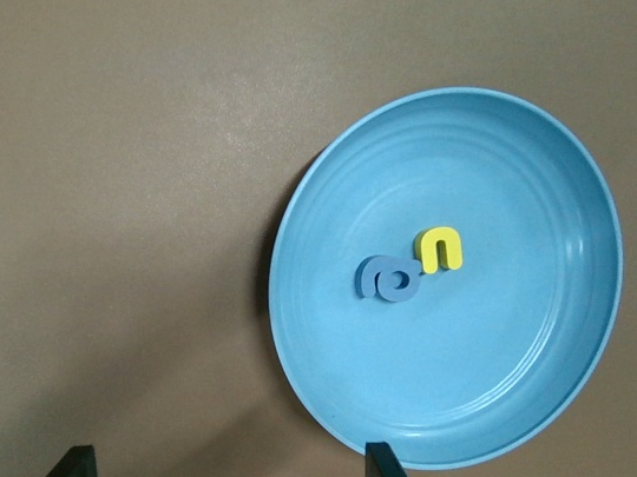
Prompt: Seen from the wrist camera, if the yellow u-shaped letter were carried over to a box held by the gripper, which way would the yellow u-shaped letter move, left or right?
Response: left

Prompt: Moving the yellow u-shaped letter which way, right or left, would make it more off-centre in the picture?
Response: right

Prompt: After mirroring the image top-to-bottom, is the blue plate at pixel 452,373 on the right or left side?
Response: right

